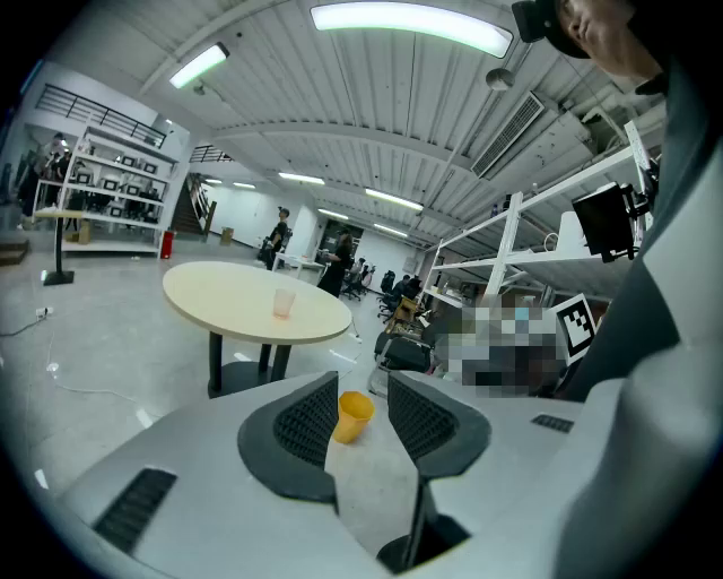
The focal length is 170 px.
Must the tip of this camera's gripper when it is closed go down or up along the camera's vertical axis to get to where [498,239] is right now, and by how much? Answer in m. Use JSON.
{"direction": "up", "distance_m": 0.630}

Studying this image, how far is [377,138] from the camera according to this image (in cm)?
191.8

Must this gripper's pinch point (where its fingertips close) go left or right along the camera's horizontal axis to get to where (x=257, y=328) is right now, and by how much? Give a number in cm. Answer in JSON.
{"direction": "left", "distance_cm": 34.8}

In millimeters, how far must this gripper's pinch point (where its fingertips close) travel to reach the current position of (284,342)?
491

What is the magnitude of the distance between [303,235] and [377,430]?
5321mm

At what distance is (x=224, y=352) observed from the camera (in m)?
1.20

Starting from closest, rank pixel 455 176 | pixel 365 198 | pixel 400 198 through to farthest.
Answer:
pixel 455 176
pixel 400 198
pixel 365 198

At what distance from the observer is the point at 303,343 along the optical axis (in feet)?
1.82

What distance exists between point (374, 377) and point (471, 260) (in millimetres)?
2604

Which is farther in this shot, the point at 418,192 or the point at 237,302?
the point at 418,192

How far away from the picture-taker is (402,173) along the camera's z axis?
2883 millimetres

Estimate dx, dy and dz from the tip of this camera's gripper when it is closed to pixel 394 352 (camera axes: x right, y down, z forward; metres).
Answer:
(0.270, 0.510, 1.321)

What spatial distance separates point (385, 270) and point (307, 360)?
13.013ft

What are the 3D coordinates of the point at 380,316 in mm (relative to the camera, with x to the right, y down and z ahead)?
(426, 700, 4219)

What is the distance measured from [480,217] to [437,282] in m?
1.77

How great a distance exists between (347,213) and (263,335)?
17.479ft

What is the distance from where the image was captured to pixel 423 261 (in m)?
5.02

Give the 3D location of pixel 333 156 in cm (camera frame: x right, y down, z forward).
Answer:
(-59.5, -267.5, 294.3)

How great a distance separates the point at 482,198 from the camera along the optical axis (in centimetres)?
256.2

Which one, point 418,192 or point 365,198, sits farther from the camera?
point 365,198

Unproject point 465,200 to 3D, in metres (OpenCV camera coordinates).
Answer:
(2.073, -1.765, 2.922)

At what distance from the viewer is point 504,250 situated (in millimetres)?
1044

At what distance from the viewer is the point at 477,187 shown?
235.1cm

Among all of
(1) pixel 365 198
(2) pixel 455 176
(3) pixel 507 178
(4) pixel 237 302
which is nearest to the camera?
(4) pixel 237 302

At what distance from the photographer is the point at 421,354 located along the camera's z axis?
5.149 ft

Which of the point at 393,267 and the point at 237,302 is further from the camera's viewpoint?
the point at 393,267

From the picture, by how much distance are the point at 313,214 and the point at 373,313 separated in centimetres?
368.4
